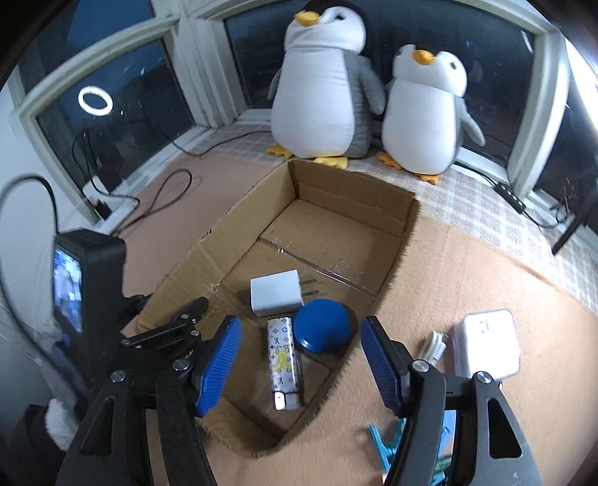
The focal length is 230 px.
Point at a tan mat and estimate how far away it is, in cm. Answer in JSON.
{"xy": [467, 269], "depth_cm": 21.8}
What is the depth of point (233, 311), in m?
0.229
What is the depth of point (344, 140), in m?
0.320
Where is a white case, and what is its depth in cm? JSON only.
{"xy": [486, 344], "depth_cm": 15.0}
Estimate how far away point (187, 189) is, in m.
0.382
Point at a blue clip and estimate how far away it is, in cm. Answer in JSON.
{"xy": [379, 443], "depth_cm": 13.4}
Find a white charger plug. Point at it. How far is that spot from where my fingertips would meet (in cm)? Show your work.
Where the fingertips would meet: pixel (302, 324), depth: about 12.9 cm
White charger plug: pixel (275, 295), depth: about 21.0 cm
Forward = object depth - fingertip depth = 21.0 - 12.9 = 8.1 cm
Right of the fingertips: about -2.4 cm
Down from the fingertips: about -0.4 cm
Straight-line distance = sqrt(forward^2 + right^2 + down^2) = sqrt(8.1^2 + (-2.4)^2 + (-0.4)^2) = 8.5 cm
